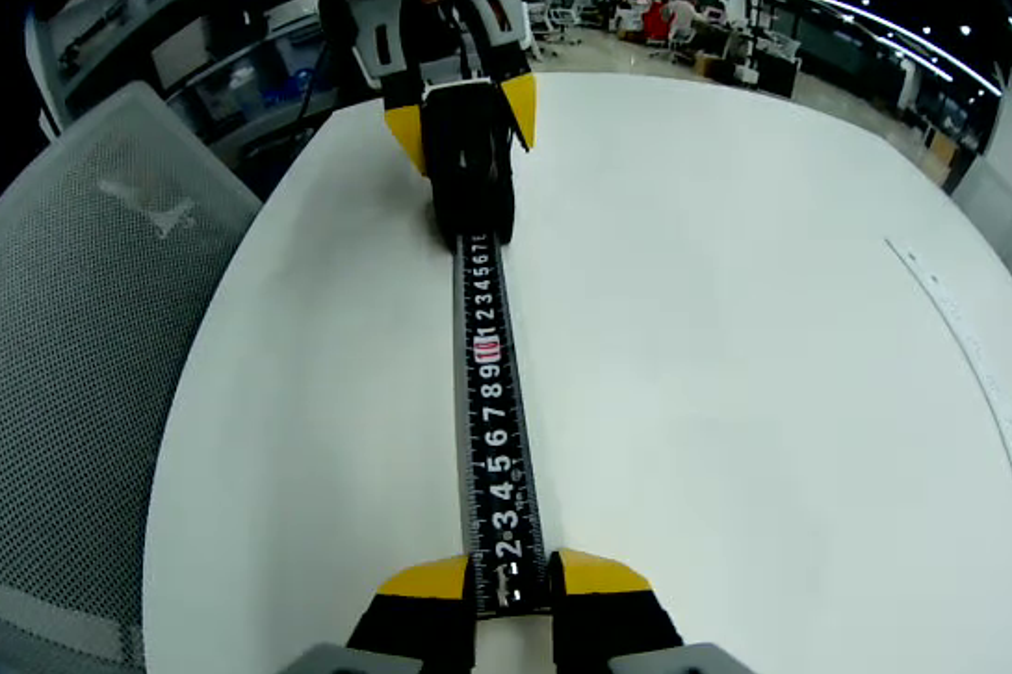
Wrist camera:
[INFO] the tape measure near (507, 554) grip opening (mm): 23
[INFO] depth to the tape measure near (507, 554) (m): 0.113
